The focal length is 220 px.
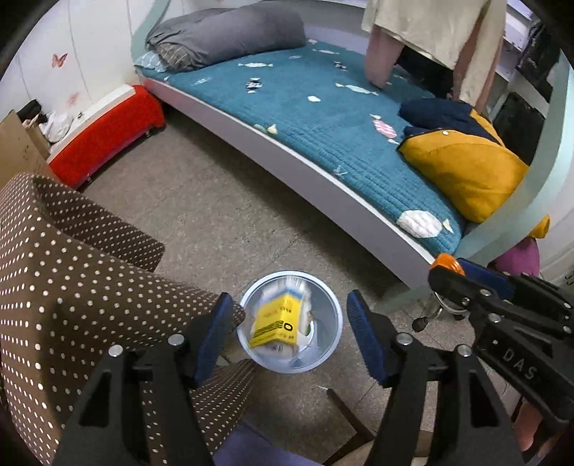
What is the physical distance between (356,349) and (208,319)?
0.743m

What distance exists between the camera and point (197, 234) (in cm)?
84.5

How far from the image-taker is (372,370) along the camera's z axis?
0.231ft

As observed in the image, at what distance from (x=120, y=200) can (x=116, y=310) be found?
1.109 metres

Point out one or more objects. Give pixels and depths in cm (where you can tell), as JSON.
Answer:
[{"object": "round pale-blue trash bin", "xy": [328, 305], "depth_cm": 53.5}, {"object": "red bench", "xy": [104, 132]}, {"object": "teal cover", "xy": [323, 107], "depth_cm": 60.4}, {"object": "brown polka-dot covered table", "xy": [53, 286]}, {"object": "yellow cushion", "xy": [462, 172], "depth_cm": 35.0}]

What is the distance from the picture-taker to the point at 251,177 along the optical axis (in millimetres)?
995

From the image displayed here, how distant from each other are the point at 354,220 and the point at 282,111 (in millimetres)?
383

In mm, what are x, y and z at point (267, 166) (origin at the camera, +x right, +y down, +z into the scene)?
(-69, -223, 653)

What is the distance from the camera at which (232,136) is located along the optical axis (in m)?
0.677

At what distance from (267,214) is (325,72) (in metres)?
0.719

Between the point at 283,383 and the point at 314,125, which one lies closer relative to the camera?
the point at 314,125

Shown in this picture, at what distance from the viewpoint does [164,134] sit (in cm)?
114.0

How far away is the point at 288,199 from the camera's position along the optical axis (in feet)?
3.115

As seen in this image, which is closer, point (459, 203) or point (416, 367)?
point (416, 367)

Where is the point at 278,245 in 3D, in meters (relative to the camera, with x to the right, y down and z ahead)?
(-0.041, 0.023, 0.850)

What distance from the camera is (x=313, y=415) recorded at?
22.40 inches

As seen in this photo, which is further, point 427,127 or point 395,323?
point 395,323

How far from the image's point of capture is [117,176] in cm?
97.3
